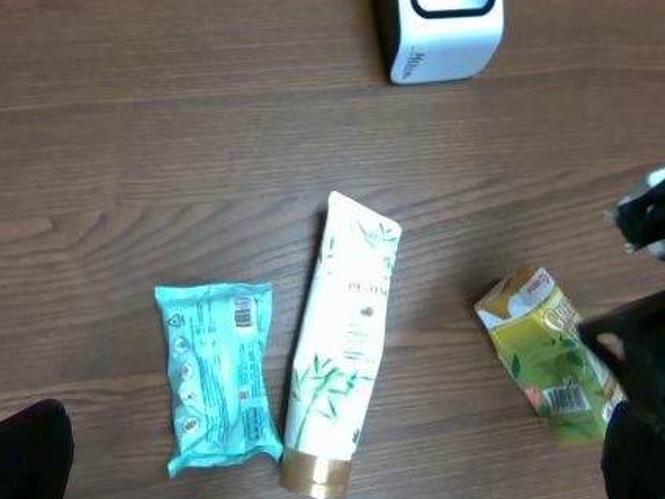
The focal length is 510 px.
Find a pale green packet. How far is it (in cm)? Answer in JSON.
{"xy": [218, 316], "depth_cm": 36.5}
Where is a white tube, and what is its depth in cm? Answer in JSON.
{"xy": [338, 348], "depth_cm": 36.4}
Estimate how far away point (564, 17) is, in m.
0.495
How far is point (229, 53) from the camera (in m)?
0.429
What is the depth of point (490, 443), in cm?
40.5
